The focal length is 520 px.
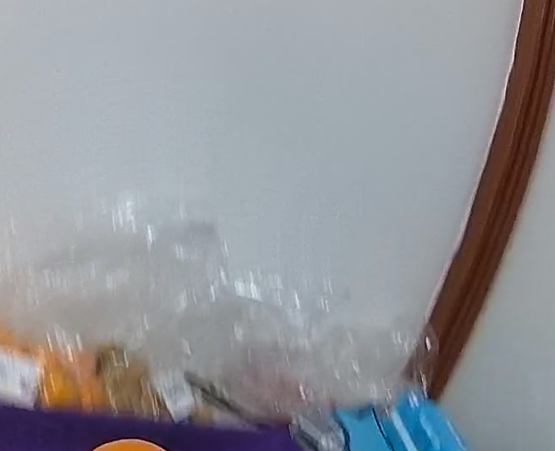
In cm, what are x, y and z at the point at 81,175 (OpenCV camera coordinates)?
(-18.5, -5.3, 48.0)

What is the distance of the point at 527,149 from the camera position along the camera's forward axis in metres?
0.778

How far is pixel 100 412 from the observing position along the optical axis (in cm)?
35.7

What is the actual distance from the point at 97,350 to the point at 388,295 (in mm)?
451

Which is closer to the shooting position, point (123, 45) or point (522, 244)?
point (123, 45)

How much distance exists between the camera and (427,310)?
81.9cm

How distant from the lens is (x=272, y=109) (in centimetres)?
58.0

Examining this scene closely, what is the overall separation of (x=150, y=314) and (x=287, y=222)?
0.209 metres

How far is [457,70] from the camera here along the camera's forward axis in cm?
72.5

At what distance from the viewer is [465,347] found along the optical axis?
0.800 metres

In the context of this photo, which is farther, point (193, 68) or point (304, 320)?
point (304, 320)

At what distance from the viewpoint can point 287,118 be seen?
0.593 meters

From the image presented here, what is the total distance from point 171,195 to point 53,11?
8.83 inches

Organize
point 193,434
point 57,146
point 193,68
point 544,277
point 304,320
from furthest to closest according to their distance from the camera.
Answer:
point 544,277, point 304,320, point 193,68, point 57,146, point 193,434

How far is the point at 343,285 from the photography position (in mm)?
702

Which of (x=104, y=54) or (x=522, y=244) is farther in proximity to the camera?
(x=522, y=244)

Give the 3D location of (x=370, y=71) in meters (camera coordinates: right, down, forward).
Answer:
(0.125, -0.197, 0.640)

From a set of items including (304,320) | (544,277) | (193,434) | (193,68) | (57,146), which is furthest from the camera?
(544,277)

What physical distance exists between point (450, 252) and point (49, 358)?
2.080 feet

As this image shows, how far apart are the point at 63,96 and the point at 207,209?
0.646 ft

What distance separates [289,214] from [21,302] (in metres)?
0.326

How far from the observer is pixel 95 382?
1.381 feet

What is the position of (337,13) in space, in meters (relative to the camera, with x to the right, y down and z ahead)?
(0.086, -0.258, 0.595)
